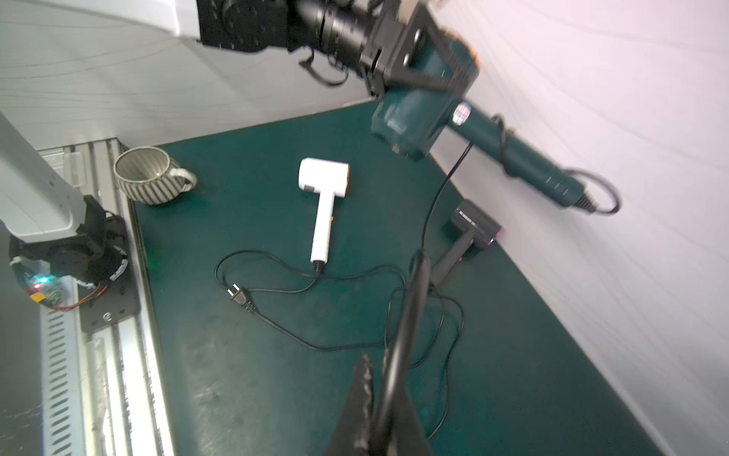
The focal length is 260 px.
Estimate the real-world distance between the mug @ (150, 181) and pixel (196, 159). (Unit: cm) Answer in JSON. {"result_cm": 15.5}
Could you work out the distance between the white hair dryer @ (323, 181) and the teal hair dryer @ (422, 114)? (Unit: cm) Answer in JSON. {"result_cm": 38.1}
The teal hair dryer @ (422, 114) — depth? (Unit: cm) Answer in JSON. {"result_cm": 24.7}
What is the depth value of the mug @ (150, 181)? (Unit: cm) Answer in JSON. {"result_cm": 48.5}
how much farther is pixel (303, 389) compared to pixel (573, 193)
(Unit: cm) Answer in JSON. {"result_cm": 17.3}
